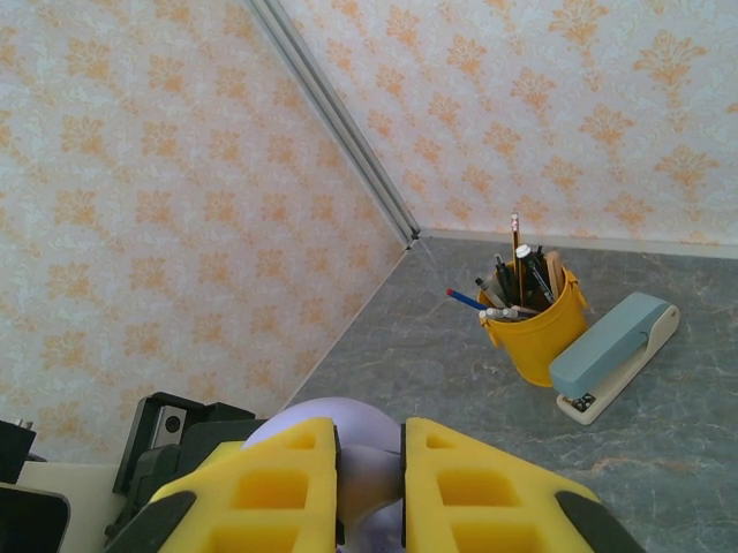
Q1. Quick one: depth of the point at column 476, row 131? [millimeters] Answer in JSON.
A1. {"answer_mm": 644}

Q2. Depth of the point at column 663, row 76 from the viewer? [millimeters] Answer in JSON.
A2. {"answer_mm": 440}

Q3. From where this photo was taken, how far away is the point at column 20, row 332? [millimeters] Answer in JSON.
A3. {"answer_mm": 556}

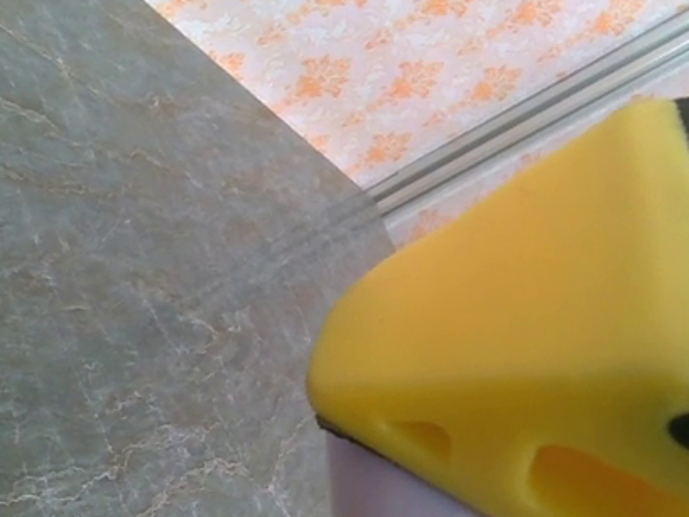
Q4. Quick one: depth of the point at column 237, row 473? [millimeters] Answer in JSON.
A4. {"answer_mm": 258}

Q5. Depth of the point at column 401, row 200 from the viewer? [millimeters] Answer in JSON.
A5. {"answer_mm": 743}

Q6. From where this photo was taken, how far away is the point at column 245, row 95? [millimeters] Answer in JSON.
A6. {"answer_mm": 491}

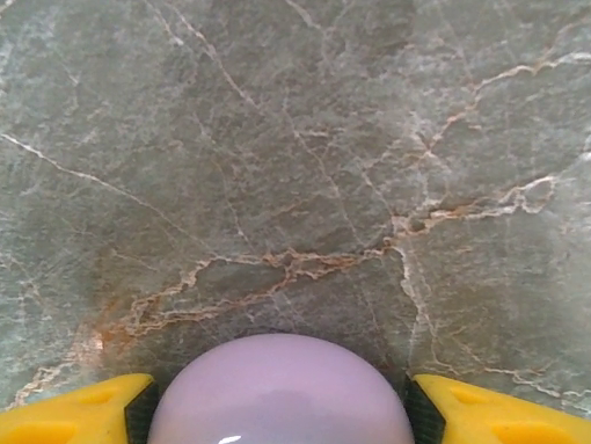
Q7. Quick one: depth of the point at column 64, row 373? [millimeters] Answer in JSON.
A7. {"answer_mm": 93}

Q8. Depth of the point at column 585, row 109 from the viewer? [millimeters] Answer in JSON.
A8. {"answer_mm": 71}

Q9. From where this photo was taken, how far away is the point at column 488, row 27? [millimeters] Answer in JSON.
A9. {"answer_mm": 67}

